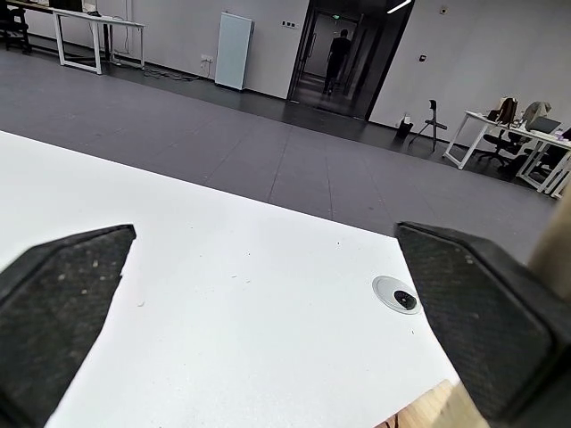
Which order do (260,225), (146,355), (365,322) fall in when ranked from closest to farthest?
(146,355) → (365,322) → (260,225)

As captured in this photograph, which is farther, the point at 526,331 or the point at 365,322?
the point at 365,322

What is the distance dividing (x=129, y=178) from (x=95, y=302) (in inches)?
16.30

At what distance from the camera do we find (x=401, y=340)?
0.963 feet

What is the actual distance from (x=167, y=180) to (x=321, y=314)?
33.3cm

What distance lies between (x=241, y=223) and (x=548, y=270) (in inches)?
13.57

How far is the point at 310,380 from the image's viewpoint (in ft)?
0.784

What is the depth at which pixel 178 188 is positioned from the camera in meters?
0.442

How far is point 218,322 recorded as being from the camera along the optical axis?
0.265m

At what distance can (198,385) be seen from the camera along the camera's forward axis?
21.7cm

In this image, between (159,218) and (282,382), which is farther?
(159,218)

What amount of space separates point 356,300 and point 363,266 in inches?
2.68

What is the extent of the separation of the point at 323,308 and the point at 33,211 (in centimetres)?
37.0

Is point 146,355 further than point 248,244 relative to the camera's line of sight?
No

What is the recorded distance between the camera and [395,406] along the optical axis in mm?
236

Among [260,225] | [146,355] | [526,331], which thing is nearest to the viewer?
[526,331]

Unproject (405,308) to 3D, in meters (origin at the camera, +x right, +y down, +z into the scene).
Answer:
(0.156, 0.106, 0.333)

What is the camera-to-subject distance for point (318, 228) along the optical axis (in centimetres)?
43.3

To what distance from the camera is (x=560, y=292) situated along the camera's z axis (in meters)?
0.080

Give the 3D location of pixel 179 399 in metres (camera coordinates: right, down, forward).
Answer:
(-0.075, 0.135, 0.207)

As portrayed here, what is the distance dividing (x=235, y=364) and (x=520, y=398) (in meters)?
0.216

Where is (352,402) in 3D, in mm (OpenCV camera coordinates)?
(63, 154, 231)

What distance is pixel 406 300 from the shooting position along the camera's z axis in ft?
1.133
